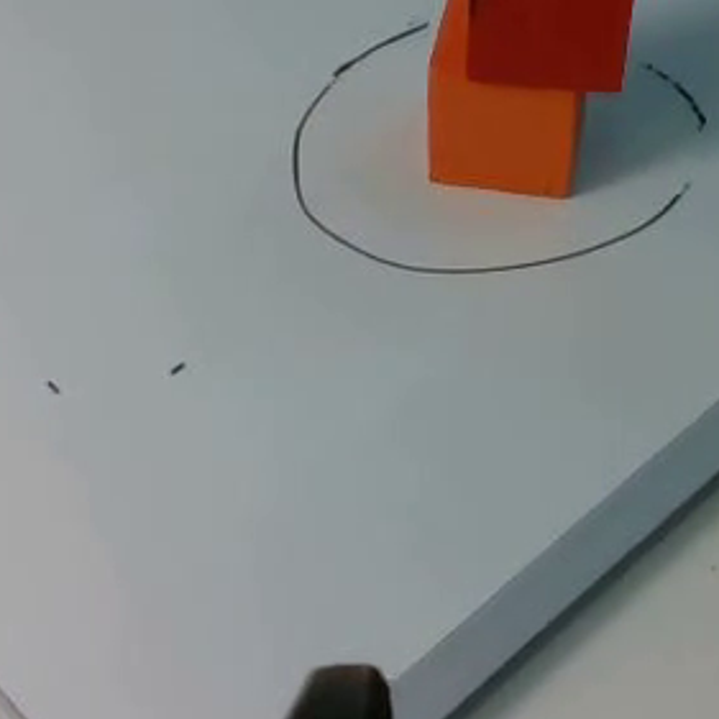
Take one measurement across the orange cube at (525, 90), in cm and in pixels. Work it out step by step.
Real span ≈ 4.9 cm
Endpoints: (429, 82), (582, 96)
Span in the image = sqrt((582 - 429)^2 + (96 - 82)^2) = 154 px
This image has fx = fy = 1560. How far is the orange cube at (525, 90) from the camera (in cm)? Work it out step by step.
Depth = focal length * real span / span in the image = 1560 * 4.9 / 154 = 49.6 cm
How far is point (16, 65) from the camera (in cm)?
58.0
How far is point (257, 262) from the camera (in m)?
0.51
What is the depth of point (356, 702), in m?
0.10
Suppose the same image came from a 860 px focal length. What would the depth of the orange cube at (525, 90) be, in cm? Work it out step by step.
Depth = focal length * real span / span in the image = 860 * 4.9 / 154 = 27.4 cm
